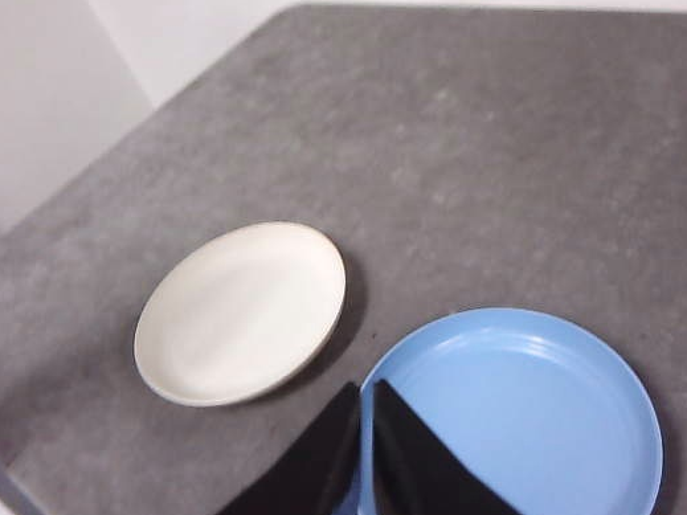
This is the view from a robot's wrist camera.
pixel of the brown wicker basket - Brown wicker basket not visible
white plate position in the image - 240,314
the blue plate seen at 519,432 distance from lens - 40 cm
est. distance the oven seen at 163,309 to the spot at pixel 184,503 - Not visible
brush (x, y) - Brush not found
